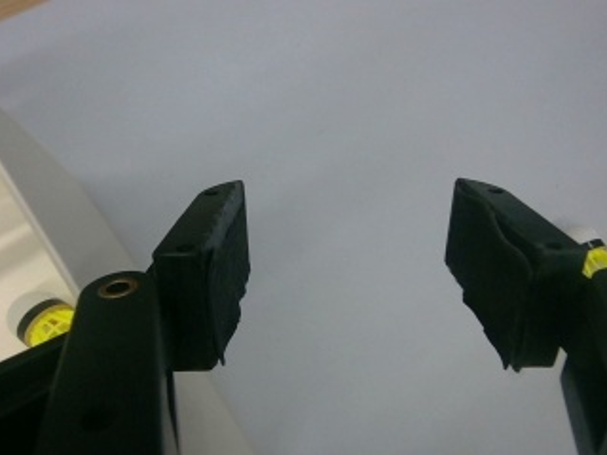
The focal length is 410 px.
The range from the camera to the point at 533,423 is 24.9 centimeters.
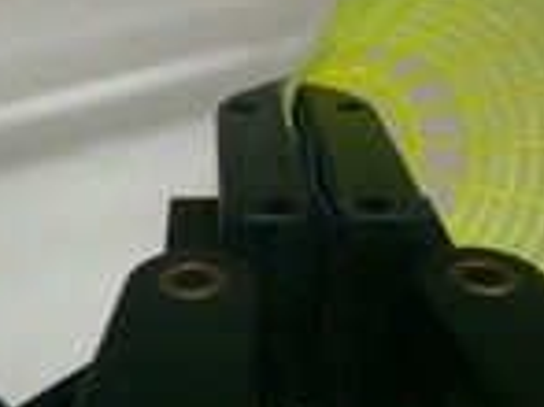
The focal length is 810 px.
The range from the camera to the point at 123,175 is 24.8 centimeters.
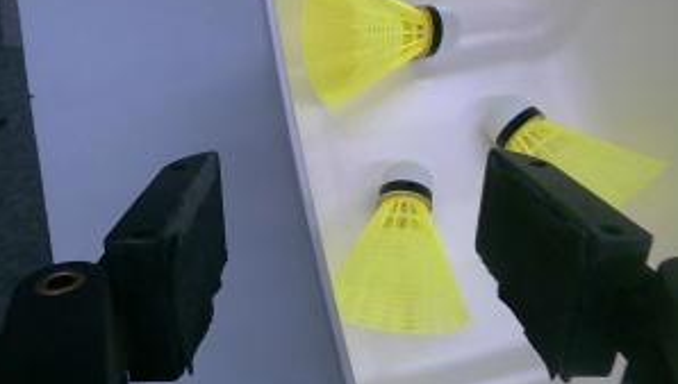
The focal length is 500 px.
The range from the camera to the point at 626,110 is 25.4 centimeters.
